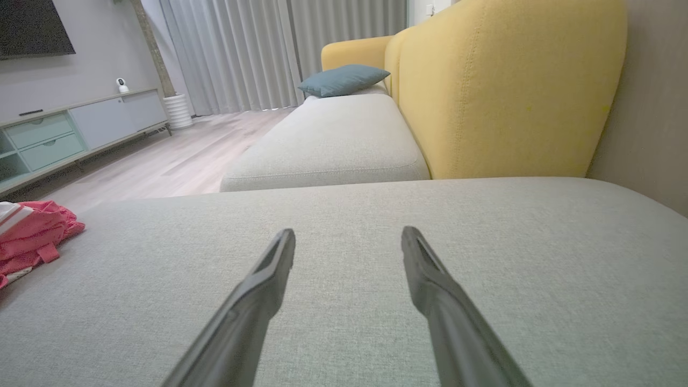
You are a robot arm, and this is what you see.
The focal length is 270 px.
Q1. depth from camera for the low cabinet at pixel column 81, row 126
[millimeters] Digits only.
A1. 1938

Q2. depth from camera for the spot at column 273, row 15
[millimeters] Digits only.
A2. 3176

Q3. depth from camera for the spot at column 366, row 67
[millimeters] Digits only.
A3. 1723

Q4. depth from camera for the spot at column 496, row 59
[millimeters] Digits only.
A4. 455

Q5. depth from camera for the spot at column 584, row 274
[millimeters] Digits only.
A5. 247

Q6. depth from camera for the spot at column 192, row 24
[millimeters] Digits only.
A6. 3279

